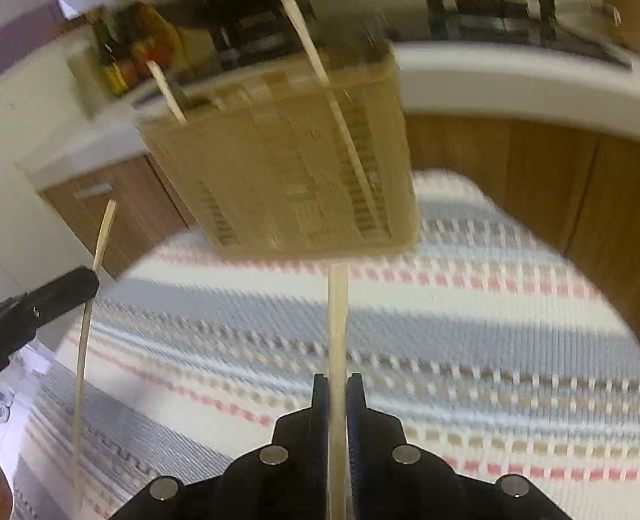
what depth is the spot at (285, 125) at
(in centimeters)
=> I'd estimate 20 cm.
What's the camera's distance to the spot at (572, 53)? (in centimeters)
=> It's about 28 cm away.
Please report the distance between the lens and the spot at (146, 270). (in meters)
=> It's about 0.35 m away.
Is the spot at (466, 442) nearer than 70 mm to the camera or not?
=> No.
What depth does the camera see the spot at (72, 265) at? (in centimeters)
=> It's 72 cm away.
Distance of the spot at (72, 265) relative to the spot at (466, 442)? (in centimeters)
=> Roughly 90 cm.
